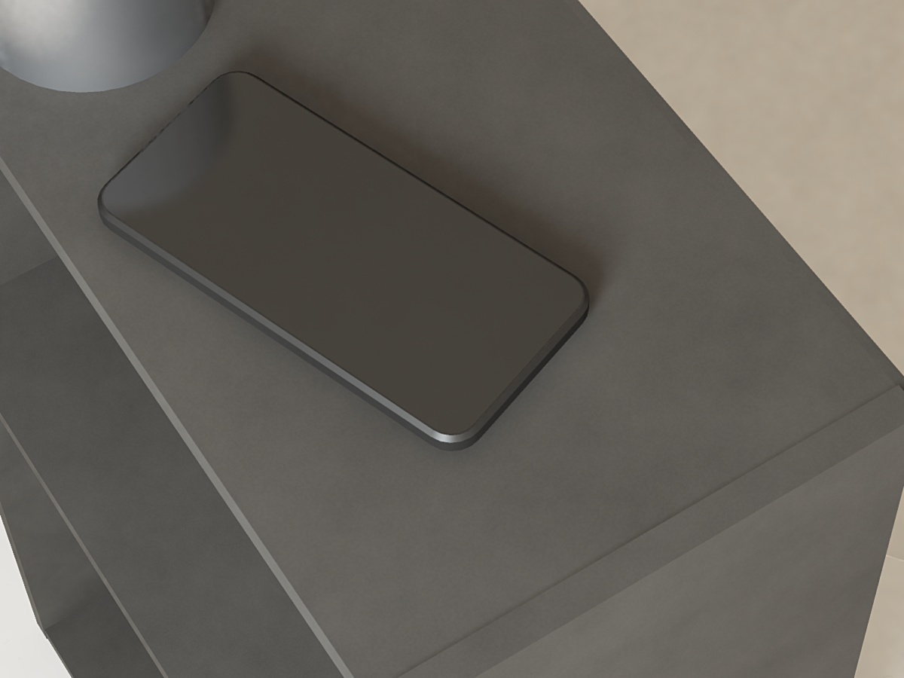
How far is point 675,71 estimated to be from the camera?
2.831 meters

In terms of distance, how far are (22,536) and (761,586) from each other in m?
0.640

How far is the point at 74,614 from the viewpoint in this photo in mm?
1447

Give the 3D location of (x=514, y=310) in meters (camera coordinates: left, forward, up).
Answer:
(-0.019, 0.783, 0.008)

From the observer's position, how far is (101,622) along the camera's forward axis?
1444mm

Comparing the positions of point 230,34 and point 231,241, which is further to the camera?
point 230,34

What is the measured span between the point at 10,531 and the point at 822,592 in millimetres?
616

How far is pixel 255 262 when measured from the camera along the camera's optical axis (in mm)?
794

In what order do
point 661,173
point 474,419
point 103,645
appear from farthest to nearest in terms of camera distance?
point 103,645 > point 661,173 > point 474,419

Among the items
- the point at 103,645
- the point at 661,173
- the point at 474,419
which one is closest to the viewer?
the point at 474,419

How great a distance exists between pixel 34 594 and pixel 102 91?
0.617 metres

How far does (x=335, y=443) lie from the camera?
2.522 ft

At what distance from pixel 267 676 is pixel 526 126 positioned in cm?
33.7

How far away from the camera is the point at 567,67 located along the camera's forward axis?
2.765 feet

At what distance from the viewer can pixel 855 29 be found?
2858mm

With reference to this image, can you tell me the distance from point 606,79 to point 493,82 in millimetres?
36

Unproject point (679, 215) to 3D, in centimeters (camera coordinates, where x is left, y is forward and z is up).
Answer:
(-7.1, 81.1, 3.8)

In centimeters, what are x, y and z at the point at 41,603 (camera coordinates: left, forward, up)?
(22.3, 141.8, -14.3)

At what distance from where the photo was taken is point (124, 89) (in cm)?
84.1

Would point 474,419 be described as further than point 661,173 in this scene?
No

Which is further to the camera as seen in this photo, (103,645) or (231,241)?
(103,645)

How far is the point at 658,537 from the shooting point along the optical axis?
74.9cm

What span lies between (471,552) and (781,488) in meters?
0.092
